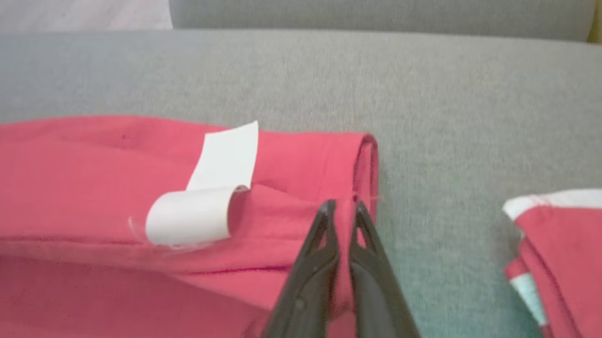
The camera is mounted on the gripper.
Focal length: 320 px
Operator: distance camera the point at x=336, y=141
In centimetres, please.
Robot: 14.2 centimeters
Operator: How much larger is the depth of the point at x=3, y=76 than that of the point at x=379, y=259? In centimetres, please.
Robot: 21.6 centimeters
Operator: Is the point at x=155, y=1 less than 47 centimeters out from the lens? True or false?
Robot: false
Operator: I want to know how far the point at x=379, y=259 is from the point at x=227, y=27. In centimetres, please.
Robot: 42.3 centimeters
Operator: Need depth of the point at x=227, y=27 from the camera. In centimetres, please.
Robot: 42.7 centimeters
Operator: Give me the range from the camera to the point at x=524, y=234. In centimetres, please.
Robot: 11.8 centimeters
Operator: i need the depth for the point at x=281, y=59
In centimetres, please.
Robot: 24.9 centimeters
